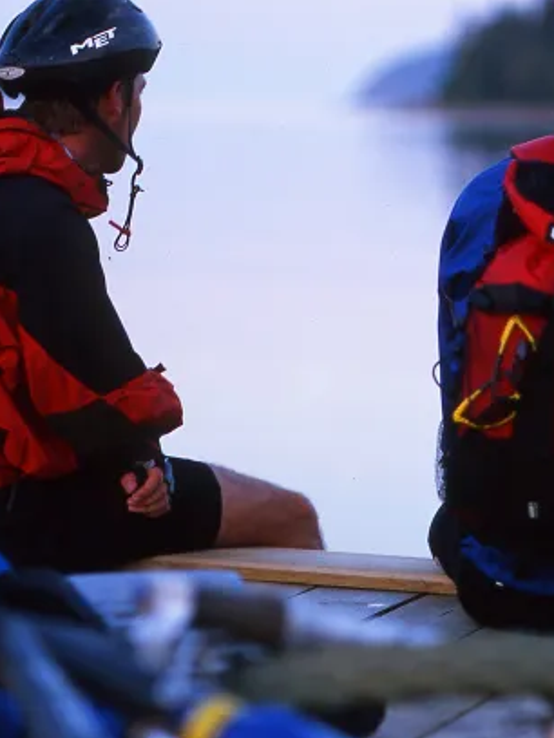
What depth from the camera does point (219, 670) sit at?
7.63 feet

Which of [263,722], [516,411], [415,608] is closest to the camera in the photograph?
[263,722]

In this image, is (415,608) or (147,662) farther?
(415,608)

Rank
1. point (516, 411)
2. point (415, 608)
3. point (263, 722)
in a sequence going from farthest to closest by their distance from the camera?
point (415, 608) → point (516, 411) → point (263, 722)

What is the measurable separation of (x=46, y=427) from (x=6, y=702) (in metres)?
1.66

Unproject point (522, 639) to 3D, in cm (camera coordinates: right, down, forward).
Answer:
(25, 27, 218)

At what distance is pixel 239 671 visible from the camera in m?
2.27

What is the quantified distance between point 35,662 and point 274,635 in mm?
389

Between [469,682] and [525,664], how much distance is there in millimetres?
65

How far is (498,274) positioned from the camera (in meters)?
3.98

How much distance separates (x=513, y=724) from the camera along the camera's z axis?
3.73 meters

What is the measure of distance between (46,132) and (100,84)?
0.52 ft

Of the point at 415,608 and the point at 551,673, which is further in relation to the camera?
the point at 415,608

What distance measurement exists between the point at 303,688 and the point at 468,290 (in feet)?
6.57

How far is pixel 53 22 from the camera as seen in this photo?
179 inches

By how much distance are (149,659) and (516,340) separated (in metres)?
1.82

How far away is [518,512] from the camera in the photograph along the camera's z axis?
4.03m

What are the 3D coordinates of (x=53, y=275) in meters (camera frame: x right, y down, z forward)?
(-0.46, -0.19, 4.37)

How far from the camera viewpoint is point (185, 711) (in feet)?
6.63

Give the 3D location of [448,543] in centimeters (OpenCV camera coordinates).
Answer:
(35, 36, 443)

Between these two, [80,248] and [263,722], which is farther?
[80,248]

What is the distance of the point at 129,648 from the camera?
2.20 meters

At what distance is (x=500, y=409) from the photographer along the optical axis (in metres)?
3.98
